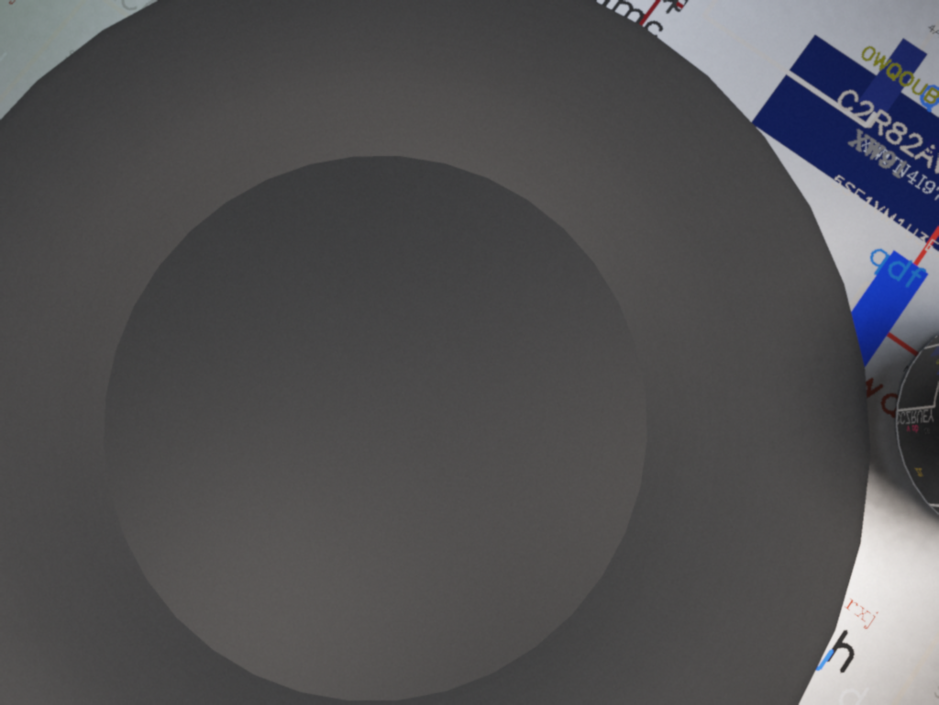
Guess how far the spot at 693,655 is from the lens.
22.2 centimeters.
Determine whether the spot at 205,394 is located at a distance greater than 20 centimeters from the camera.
Yes.
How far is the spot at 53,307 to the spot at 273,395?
6.6 centimeters.
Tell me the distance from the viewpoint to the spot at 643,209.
24.0 centimeters.
